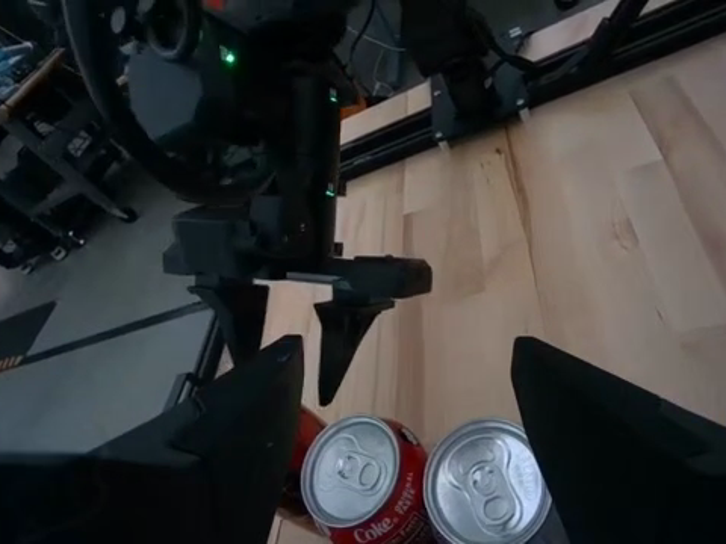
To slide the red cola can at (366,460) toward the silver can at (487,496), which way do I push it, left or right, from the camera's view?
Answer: Right
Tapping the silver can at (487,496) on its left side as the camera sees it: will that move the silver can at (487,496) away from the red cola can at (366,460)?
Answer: Yes
